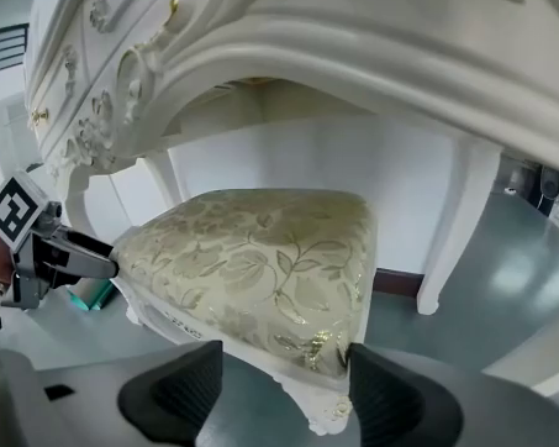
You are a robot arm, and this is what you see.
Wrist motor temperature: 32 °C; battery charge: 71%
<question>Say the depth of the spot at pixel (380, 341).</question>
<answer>Approx. 0.435 meters</answer>
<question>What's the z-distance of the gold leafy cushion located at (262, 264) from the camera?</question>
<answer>Approx. 0.111 meters</answer>
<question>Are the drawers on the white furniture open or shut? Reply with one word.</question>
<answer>Shut</answer>
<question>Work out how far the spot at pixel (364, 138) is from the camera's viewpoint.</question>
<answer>Approx. 0.411 meters</answer>
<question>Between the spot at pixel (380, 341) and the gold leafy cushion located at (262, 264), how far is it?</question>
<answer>Approx. 0.548 meters</answer>
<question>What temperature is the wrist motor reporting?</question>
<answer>32 °C</answer>
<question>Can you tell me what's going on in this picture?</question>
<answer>Grippers are positioned around a padded stool with a floral seat, which sits beneath an ornate white dressing table or desk.</answer>
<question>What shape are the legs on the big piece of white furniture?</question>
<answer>They are gently curved, bending as they run down to the floor.</answer>
